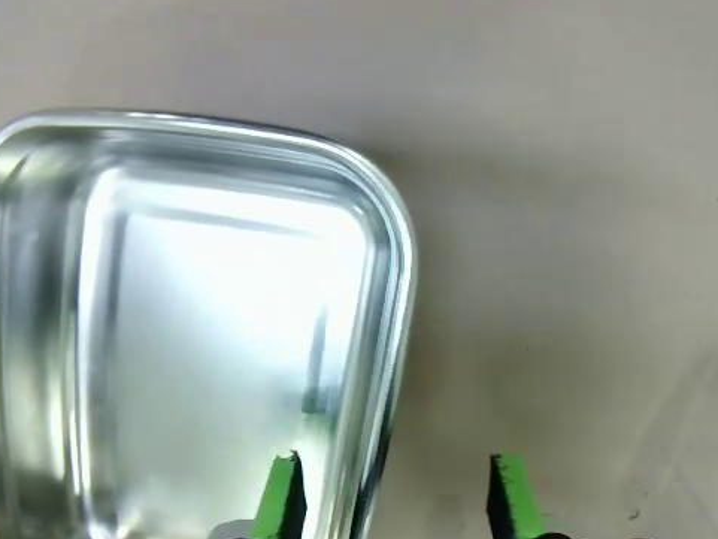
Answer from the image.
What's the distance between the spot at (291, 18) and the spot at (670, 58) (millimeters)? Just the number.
130

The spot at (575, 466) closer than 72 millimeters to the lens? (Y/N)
N.

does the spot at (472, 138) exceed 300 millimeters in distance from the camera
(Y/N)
N.

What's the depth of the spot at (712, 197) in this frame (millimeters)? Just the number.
161

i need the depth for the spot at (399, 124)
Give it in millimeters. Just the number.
167

